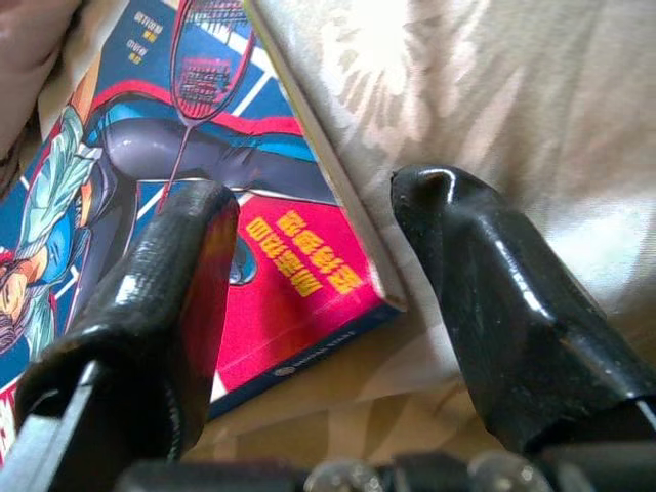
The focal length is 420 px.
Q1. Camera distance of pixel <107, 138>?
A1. 17.2 cm

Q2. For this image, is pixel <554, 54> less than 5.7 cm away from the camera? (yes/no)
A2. no

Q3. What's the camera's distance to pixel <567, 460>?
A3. 5.0 cm

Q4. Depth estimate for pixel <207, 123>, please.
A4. 14.2 cm

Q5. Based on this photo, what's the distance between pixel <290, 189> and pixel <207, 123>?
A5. 5.0 cm

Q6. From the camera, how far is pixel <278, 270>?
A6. 11.0 cm

